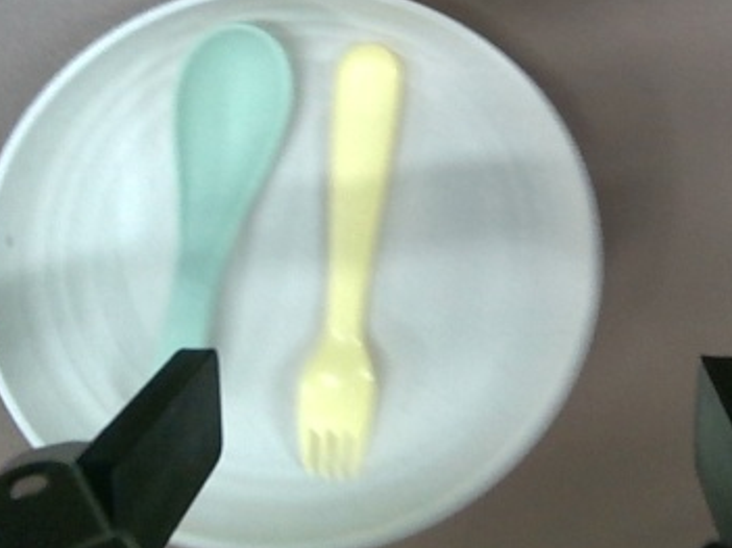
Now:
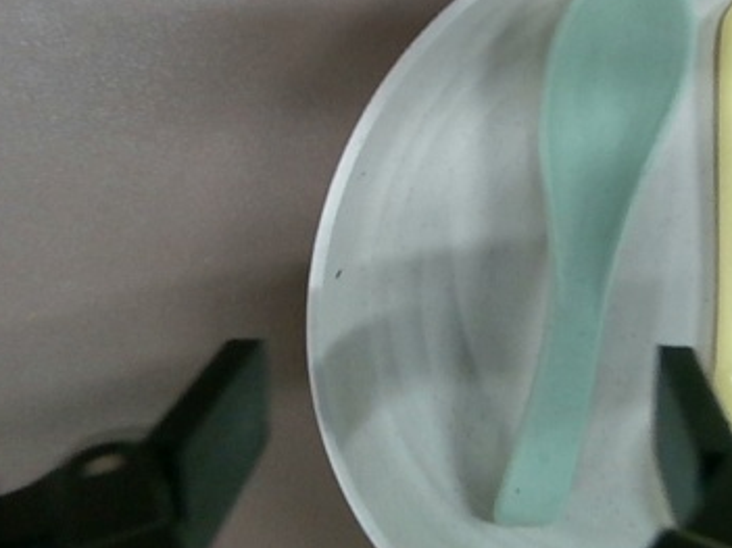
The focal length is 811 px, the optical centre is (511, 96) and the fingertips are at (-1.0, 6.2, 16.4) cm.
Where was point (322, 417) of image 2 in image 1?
out of view
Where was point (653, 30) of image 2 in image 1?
[256, 78]
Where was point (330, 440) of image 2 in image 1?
out of view
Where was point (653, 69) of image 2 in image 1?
[264, 103]
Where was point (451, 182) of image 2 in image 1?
[117, 173]
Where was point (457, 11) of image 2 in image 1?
[92, 55]
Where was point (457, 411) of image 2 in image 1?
[119, 342]
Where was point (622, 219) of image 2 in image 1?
[238, 213]
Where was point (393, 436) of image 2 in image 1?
[56, 356]
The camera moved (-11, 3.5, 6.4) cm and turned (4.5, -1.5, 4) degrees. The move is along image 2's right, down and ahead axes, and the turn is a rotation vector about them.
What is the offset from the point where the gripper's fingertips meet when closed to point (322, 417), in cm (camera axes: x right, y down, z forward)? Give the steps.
In image 1: out of view, so can't triangulate
Depth by eye: about 18.5 cm
Right of the camera = (x - centre x) * depth / focal length = (322 - 511) * 18.5 / 811 = -4.3 cm
Down from the camera = (y - centre y) * depth / focal length = (417 - 96) * 18.5 / 811 = 7.3 cm
From the fingertips = (right, down, depth) - fingertips = (-4.3, 7.3, 18.5) - (-1.0, 6.2, 16.4) = (-3.3, 1.1, 2.1) cm
Is that point where the fingertips would close? no
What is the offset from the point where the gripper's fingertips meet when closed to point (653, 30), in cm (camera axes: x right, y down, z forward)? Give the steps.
In image 1: (256, 78)
Lens distortion: small
Without the rotation = (256, 78) rotated by (-4.5, 1.5, -4) degrees = (280, 159)
Disparity in x = 280 - 653 = -373 px
Pixels from centre = 280 - 511 = -231 px
Depth = (focal length * move right - pixels from centre * move ahead) / disparity = (811 * (-11) - (-231) * 6.4) / (-373) = (-8921 - (-1478.4)) / (-373) = -7442.6 / (-373) = 20.0 cm
Right of the camera = (x - centre x) * depth / focal length = (653 - 511) * 20.0 / 811 = 3.5 cm
Down from the camera = (y - centre y) * depth / focal length = (30 - 96) * 20.0 / 811 = -1.6 cm
From the fingertips = (right, down, depth) - fingertips = (3.5, -1.6, 20.0) - (-1.0, 6.2, 16.4) = (4.5, -7.8, 3.6) cm
Is that point where the fingertips would close? no
